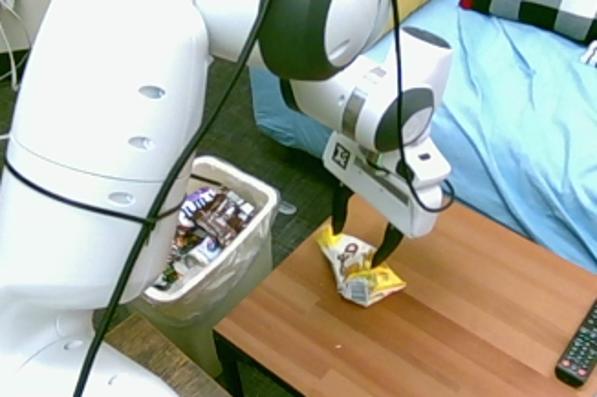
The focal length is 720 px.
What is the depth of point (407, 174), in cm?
91.9
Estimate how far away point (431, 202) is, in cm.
93.7
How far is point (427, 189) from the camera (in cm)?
93.3
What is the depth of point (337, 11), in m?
0.432
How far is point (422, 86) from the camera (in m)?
0.841
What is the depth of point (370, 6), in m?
0.452
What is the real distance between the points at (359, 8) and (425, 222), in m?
0.538
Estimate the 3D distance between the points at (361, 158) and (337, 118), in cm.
17.0
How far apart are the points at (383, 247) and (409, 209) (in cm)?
9.0
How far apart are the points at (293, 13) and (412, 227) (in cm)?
56.2
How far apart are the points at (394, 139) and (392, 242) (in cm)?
22.3
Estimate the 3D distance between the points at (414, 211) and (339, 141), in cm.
16.4
